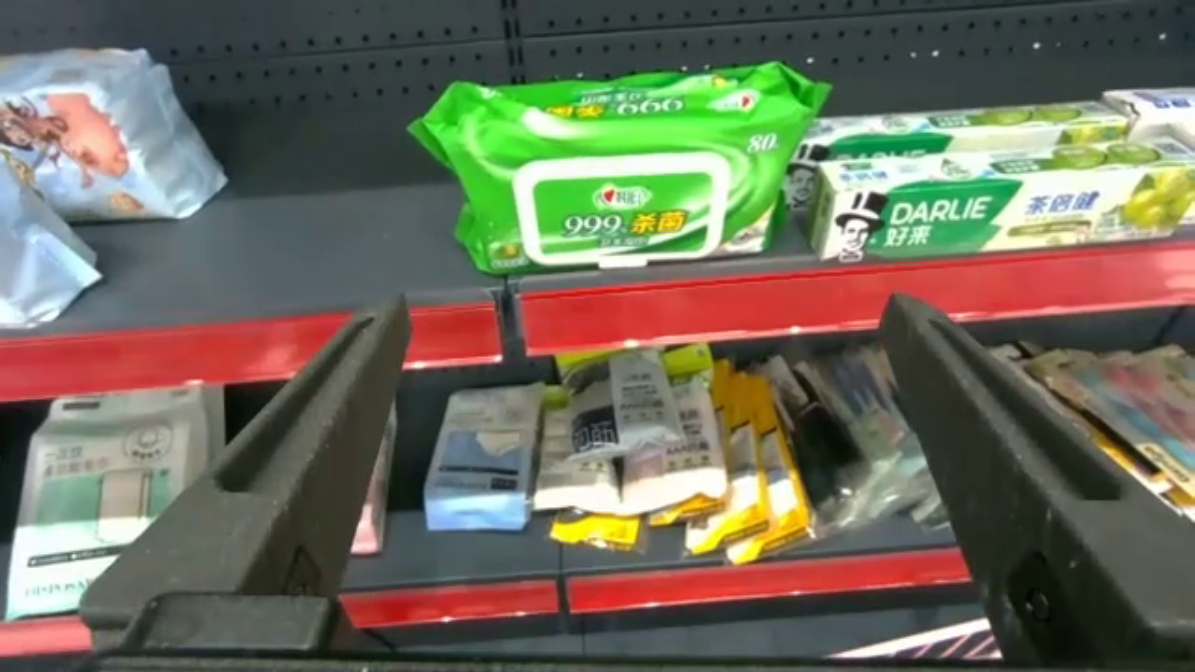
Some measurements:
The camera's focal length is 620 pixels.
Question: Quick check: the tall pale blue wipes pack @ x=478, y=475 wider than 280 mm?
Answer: No.

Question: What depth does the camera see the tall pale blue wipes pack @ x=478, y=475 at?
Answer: Approx. 723 mm.

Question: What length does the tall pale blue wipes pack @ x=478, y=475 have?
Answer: Approx. 174 mm.

